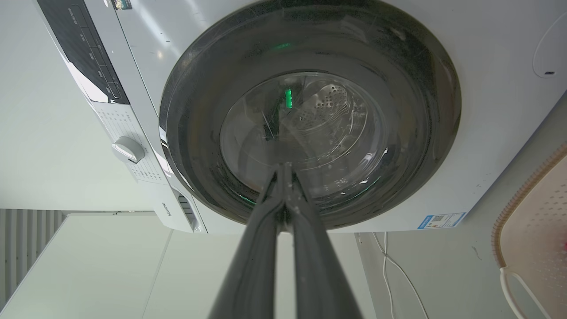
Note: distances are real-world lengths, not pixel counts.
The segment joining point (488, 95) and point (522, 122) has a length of 11.9 cm.
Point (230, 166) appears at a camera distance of 45.0 cm.
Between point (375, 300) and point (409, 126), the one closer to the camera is point (409, 126).
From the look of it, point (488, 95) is 35.6 cm from the camera.
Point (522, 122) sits 39.4 cm from the camera.
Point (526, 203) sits 33.5 cm from the camera.
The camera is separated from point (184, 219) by 55.5 cm.
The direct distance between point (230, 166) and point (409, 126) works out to 33.6 cm.
